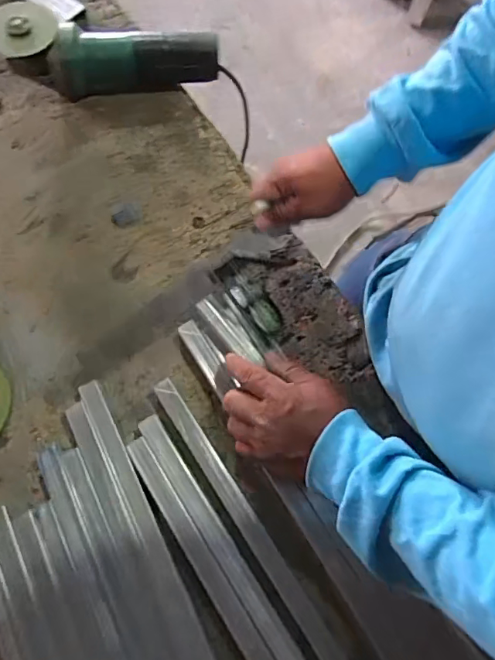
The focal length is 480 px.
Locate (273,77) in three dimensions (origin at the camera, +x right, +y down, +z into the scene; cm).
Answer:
(8.1, -80.0, 143.2)

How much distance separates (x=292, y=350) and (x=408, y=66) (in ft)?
4.724

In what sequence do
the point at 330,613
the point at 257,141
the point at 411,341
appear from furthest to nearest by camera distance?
1. the point at 257,141
2. the point at 330,613
3. the point at 411,341

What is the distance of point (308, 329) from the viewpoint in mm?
545

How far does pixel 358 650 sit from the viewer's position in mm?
460

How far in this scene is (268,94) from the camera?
142.7 cm

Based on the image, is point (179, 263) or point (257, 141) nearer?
point (179, 263)

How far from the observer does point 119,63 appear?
0.552m

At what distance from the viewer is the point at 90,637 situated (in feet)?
1.497

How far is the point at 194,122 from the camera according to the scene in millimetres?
602

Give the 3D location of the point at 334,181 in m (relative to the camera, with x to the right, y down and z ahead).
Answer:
(0.079, -0.139, 0.428)

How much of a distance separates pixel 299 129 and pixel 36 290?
1139mm

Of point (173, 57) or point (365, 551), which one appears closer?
point (365, 551)

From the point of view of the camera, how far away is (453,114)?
39.1 centimetres

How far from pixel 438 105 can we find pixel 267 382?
277 mm

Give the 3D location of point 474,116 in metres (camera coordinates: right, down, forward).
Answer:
(0.192, -0.184, 0.393)

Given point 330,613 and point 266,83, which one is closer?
point 330,613

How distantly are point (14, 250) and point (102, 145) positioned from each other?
6.62 inches

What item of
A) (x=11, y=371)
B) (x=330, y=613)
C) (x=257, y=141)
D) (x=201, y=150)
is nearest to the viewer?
(x=330, y=613)

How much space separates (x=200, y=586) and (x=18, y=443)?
22.9 cm

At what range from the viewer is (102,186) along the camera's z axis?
0.574m

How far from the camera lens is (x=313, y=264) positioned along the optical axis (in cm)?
56.6

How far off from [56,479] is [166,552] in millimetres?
128
